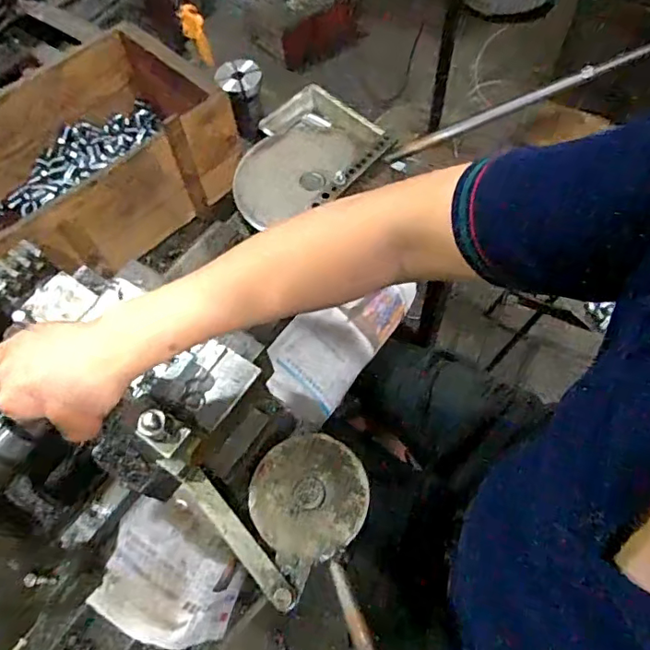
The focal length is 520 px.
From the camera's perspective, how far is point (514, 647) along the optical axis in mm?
444

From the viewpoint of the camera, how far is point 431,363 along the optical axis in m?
0.711

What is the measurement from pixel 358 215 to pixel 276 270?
0.066 m

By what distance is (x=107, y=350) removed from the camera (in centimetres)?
37.1

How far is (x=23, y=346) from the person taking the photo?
374mm

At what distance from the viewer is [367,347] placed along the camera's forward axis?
0.692 meters

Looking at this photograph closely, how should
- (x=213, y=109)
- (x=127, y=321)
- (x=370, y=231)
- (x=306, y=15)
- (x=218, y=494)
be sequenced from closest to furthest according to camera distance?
(x=370, y=231), (x=127, y=321), (x=218, y=494), (x=213, y=109), (x=306, y=15)

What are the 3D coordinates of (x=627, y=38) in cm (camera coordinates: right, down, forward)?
(96.6, -91.3, 165.7)

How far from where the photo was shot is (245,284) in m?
0.357

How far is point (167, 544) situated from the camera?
1.863ft

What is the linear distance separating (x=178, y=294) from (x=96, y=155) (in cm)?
55.6

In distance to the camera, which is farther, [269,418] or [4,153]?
[4,153]

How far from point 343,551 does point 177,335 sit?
217mm

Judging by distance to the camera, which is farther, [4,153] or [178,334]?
[4,153]

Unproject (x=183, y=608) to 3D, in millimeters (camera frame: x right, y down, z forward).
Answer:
(-158, 317, 584)

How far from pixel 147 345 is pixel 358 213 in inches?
6.74

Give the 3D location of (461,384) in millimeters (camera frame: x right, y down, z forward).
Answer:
(183, 79, 691)

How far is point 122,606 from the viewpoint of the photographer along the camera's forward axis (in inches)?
21.36

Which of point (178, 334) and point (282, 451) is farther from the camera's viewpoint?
point (282, 451)

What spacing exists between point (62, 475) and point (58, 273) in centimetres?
21.1

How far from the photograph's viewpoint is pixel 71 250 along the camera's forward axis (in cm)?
67.0

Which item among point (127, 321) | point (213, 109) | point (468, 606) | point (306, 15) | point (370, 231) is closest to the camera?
point (370, 231)

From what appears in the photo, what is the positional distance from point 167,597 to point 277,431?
0.791 ft
